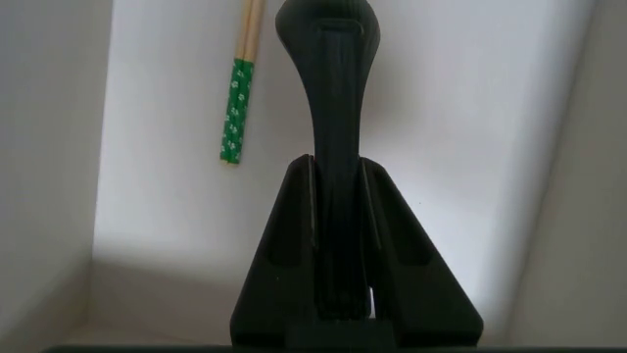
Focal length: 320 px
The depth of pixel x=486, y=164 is twenty-two centimetres.
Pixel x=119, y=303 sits twenty-eight centimetres from the camera.
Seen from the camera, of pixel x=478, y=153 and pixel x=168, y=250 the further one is pixel x=168, y=250.
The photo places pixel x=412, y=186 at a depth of twenty-three centimetres.
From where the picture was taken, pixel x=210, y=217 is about twenty-five centimetres away.
